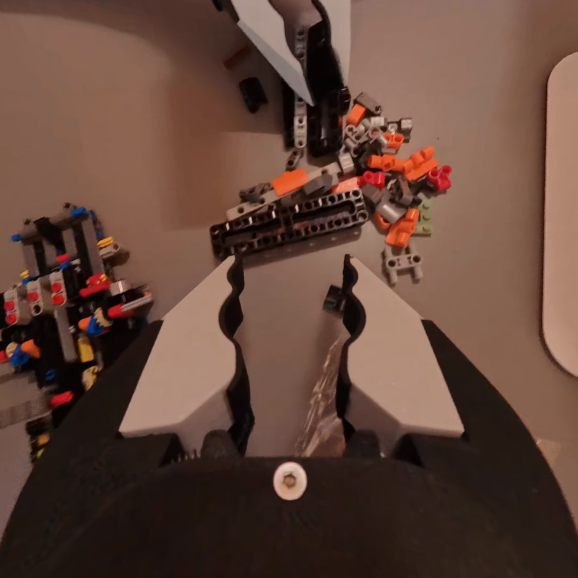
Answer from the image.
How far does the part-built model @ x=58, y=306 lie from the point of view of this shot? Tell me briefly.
183 mm or so.
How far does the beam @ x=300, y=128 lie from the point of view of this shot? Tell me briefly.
202 mm or so.
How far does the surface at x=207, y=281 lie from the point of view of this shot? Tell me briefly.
110 mm or so.
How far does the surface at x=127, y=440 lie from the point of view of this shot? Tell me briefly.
60 mm or so.
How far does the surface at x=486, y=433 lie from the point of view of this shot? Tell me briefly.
61 mm or so.
